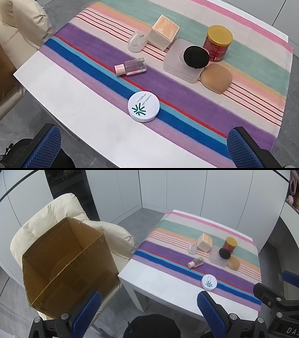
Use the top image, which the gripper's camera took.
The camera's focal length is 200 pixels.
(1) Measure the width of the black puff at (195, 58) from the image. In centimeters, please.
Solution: Approximately 5.3 cm.
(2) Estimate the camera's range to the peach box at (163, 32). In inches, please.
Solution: Approximately 15.9 in.
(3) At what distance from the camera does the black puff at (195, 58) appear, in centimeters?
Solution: Approximately 38.4 cm.
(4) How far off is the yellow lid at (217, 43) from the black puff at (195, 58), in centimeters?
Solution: Approximately 5.4 cm.
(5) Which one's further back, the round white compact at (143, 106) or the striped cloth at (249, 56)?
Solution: The striped cloth.
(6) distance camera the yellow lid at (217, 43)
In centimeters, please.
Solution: Approximately 37.8 cm.
